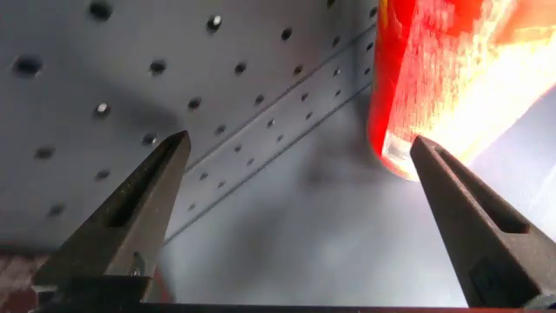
Report the depth value at the spot at x=136, y=122. 0.125 meters.
Depth to the spot at x=341, y=131, please. 0.210 meters.
How much distance lies between the spot at x=299, y=163 and the spot at x=255, y=46, point to point? 0.099 meters.
Determine the distance from the spot at x=201, y=154 to the spot at x=531, y=187. 0.193 meters.
